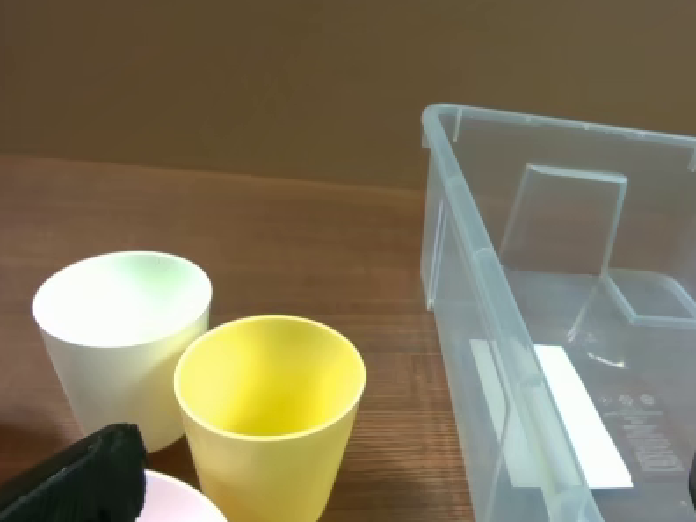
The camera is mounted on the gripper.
Question: How far are you from the yellow cup at <269, 373>? Measure from the fingertips. Give it in centimetres. Return JSON.
Answer: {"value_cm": 19.2}

